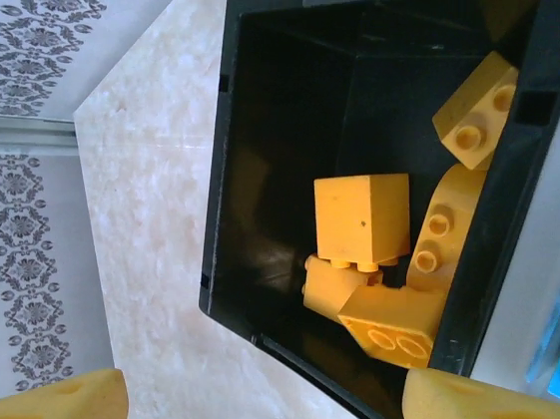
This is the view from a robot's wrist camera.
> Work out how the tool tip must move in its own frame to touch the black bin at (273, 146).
right: 0.5 centimeters; up: 3.3 centimeters; forward: 11.1 centimeters
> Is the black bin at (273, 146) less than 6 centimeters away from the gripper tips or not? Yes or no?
no
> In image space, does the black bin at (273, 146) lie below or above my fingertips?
above
